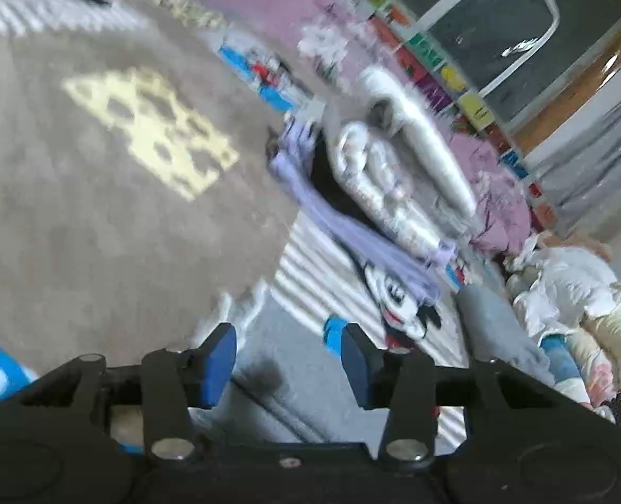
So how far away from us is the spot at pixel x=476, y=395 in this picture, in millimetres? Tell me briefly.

I'd say 82 millimetres.

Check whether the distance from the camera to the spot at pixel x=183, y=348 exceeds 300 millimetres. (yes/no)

no

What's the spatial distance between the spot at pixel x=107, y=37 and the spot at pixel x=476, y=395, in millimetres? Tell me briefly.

I'd say 417 millimetres.

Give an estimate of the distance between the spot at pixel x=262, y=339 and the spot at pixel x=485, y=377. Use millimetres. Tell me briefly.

Around 160 millimetres, point to point.

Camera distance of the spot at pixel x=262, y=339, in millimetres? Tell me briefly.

I'd say 228 millimetres.

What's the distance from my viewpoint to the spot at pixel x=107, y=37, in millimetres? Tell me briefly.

Roughly 316 millimetres from the viewpoint.

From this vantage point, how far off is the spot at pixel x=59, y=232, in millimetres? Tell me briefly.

The camera is 162 millimetres from the spot at pixel x=59, y=232.

